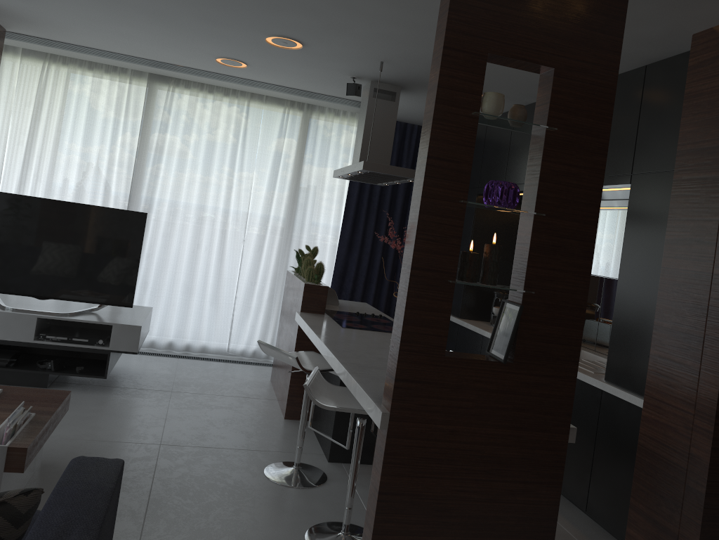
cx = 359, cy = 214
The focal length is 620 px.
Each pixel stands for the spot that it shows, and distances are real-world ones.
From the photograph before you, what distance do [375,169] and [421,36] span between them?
3.22 feet

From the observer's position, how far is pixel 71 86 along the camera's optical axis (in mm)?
5654

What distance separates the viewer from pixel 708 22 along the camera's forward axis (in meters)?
2.82

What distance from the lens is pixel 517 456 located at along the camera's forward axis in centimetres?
232

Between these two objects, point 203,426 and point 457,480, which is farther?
point 203,426

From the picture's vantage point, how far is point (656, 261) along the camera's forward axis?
3187 mm

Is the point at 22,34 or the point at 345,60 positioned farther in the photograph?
the point at 22,34

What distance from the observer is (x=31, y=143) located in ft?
18.2

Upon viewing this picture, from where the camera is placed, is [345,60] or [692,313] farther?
[345,60]

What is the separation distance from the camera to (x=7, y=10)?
4.36 meters

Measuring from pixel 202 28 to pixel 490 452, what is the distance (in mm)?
3151

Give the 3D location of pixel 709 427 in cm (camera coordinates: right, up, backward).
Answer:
(144, -87, -255)

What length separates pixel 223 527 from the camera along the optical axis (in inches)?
108

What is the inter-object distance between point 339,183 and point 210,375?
7.29 ft

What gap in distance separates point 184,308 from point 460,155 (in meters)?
4.29

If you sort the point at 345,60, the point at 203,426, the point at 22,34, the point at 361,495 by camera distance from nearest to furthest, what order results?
the point at 361,495, the point at 203,426, the point at 345,60, the point at 22,34

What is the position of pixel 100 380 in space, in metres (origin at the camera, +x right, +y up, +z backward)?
(-1.94, -1.24, -4.63)

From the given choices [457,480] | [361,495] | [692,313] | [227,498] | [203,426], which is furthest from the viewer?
[203,426]

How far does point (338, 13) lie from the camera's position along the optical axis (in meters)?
3.42

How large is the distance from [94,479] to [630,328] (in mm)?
2659

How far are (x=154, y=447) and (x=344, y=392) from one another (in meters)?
1.36

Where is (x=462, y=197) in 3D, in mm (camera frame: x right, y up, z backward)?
(375, 63, -2261)

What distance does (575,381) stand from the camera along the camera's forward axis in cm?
237
